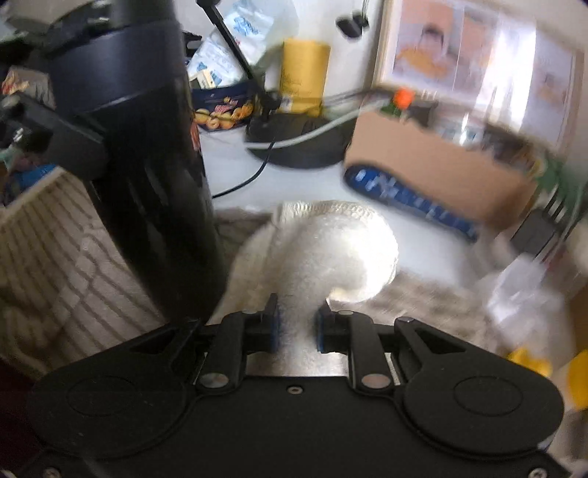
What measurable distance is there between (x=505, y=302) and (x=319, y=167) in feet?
0.939

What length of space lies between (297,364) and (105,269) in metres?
0.213

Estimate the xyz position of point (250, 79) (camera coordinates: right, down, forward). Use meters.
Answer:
(-0.066, -0.236, 0.350)

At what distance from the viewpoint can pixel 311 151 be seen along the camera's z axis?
1.169 ft

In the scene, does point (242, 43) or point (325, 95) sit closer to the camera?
point (242, 43)

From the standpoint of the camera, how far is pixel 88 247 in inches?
9.03

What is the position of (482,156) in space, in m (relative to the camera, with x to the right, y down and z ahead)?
(0.236, -0.106, 0.277)

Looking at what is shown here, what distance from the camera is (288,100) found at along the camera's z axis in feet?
1.455

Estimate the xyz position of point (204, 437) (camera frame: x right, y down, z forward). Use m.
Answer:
(-0.016, 0.035, 0.038)

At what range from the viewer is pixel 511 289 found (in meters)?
0.208

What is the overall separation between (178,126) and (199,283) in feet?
0.289

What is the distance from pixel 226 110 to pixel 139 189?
0.371 meters

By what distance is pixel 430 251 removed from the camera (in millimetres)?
287

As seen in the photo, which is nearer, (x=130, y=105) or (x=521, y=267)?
(x=130, y=105)

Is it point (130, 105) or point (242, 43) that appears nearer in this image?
point (130, 105)

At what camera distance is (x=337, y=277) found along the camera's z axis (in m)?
0.129

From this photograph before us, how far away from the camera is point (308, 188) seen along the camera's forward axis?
13.51 inches

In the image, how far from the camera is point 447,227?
311 mm

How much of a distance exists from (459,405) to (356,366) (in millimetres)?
29

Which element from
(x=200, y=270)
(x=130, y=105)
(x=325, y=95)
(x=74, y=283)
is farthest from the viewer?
(x=325, y=95)

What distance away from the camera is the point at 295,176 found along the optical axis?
357mm

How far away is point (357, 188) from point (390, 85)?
0.203 m

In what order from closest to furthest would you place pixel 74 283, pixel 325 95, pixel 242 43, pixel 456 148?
pixel 74 283, pixel 456 148, pixel 242 43, pixel 325 95
